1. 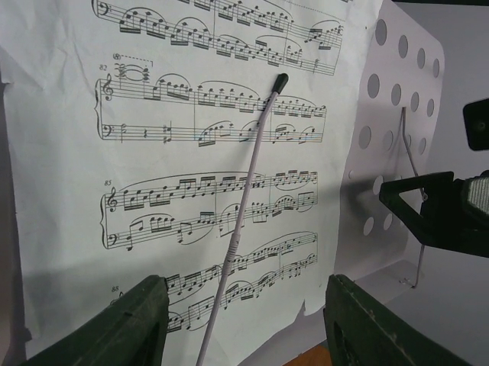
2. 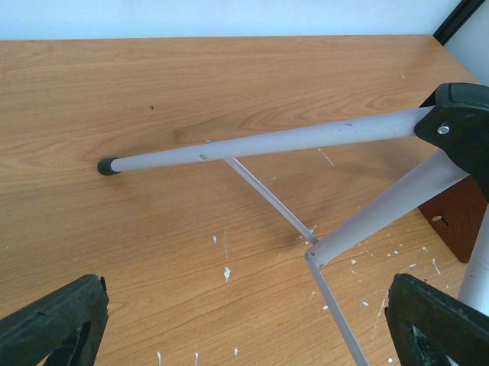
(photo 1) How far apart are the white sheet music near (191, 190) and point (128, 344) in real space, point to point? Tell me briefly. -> The distance is about 9.4 centimeters.
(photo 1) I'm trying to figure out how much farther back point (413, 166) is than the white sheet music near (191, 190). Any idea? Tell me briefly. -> It's 17.0 centimeters farther away.
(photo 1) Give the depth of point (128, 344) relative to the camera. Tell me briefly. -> Roughly 6.5 centimeters from the viewpoint.
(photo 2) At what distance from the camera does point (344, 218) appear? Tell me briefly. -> It's about 37.6 centimeters away.
